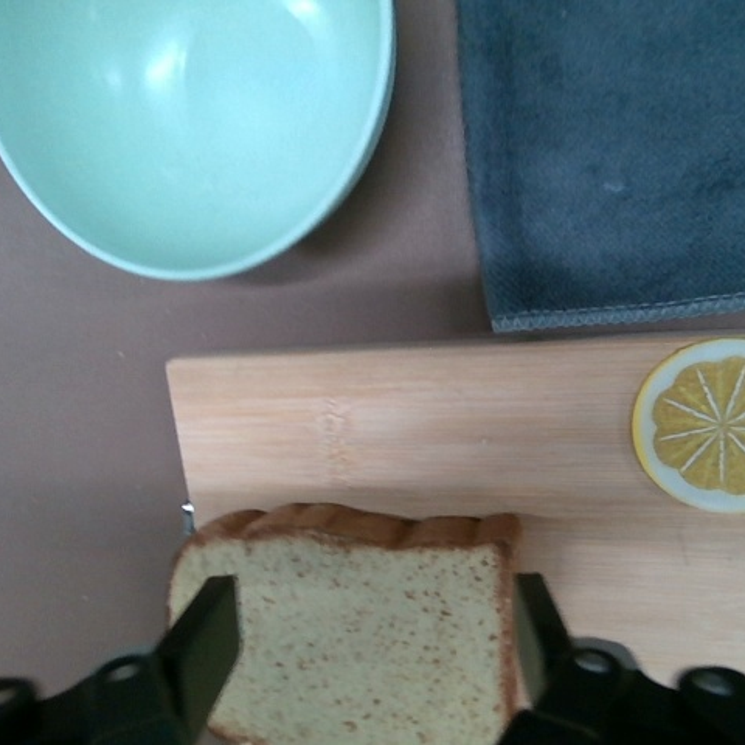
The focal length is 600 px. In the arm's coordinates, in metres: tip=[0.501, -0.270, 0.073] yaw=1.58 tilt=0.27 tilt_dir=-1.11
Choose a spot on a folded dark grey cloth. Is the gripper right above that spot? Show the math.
Folded dark grey cloth: pixel (679, 154)
Where the gripper would land: (428, 494)
Gap right in the image ≈ 0.079 m
Gap up in the image ≈ 0.119 m
Image right, in the arm's axes = (cos(yaw), sin(yaw)) = (cos(1.58), sin(1.58)) = (-0.009, 1.000)
Image up, in the arm's axes = (-sin(yaw), cos(yaw)) = (-1.000, -0.009)
Move = gap right × image right + gap up × image up = 0.079 × (-0.009, 1.000) + 0.119 × (-1.000, -0.009) = (-0.120, 0.078) m
Target = tip + move = (0.501, -0.270) + (-0.120, 0.078) = (0.381, -0.192) m
Distance to move = √((-0.120)² + 0.078²) = 0.143 m
Lined up (within 0.02 m)? 0.143 ≥ 0.02, so no
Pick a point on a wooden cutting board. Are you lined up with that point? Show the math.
Wooden cutting board: pixel (429, 427)
Where the gripper would land: (428, 494)
Gap right in the image ≈ 0.001 m
Gap up in the image ≈ 0.027 m
Image right, in the arm's axes = (cos(yaw), sin(yaw)) = (cos(1.58), sin(1.58)) = (-0.009, 1.000)
Image up, in the arm's axes = (-sin(yaw), cos(yaw)) = (-1.000, -0.009)
Move = gap right × image right + gap up × image up = 0.001 × (-0.009, 1.000) + 0.027 × (-1.000, -0.009) = (-0.027, 0.001) m
Target = tip + move = (0.501, -0.270) + (-0.027, 0.001) = (0.474, -0.269) m
Distance to move = √((-0.027)² + 0.001²) = 0.027 m
Lined up (within 0.02 m)? 0.027 ≥ 0.02, so no
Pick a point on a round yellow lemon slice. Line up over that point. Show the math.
Round yellow lemon slice: pixel (731, 424)
Where the gripper would land: (428, 494)
Gap right in the image ≈ 0.100 m
Gap up in the image ≈ 0.036 m
Image right, in the arm's axes = (cos(yaw), sin(yaw)) = (cos(1.58), sin(1.58)) = (-0.009, 1.000)
Image up, in the arm's axes = (-sin(yaw), cos(yaw)) = (-1.000, -0.009)
Move = gap right × image right + gap up × image up = 0.100 × (-0.009, 1.000) + 0.036 × (-1.000, -0.009) = (-0.037, 0.100) m
Target = tip + move = (0.501, -0.270) + (-0.037, 0.100) = (0.464, -0.170) m
Distance to move = √((-0.037)² + 0.100²) = 0.107 m
Lined up already (within 0.02 m)? 0.107 ≥ 0.02, so no
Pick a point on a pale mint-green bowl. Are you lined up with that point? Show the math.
Pale mint-green bowl: pixel (173, 124)
Where the gripper would land: (428, 494)
Gap right in the image ≈ -0.092 m
Gap up in the image ≈ 0.135 m
Image right, in the arm's axes = (cos(yaw), sin(yaw)) = (cos(1.58), sin(1.58)) = (-0.009, 1.000)
Image up, in the arm's axes = (-sin(yaw), cos(yaw)) = (-1.000, -0.009)
Move = gap right × image right + gap up × image up = -0.092 × (-0.009, 1.000) + 0.135 × (-1.000, -0.009) = (-0.134, -0.093) m
Target = tip + move = (0.501, -0.270) + (-0.134, -0.093) = (0.367, -0.363) m
Distance to move = √((-0.134)² + (-0.093)²) = 0.163 m
Lined up (within 0.02 m)? 0.163 ≥ 0.02, so no
